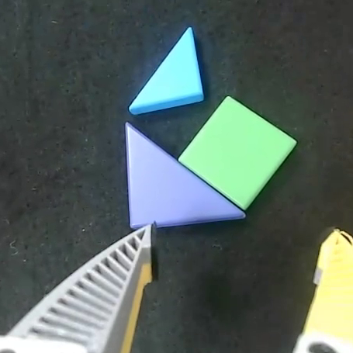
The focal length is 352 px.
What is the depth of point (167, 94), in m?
0.154
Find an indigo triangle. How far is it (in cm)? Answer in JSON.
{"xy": [162, 190], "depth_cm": 14.2}
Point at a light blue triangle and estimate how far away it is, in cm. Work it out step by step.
Position in the image: (175, 76)
Edges: (158, 68), (201, 100)
Size in pixels = √((201 - 158)² + (100 - 68)²) = 54 px
Physical size ≈ 2.4 cm
Depth = focal length · physical size / size in pixels = 352 · 2.4 / 54 = 15.6 cm
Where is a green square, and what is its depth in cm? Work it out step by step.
Position in the image: (237, 151)
Edges: (203, 124), (271, 176)
Size in pixels = √((271 - 203)² + (176 - 124)²) = 86 px
Physical size ≈ 3.5 cm
Depth = focal length · physical size / size in pixels = 352 · 3.5 / 86 = 14.3 cm
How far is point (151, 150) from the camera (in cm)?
14.7
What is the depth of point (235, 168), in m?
0.139
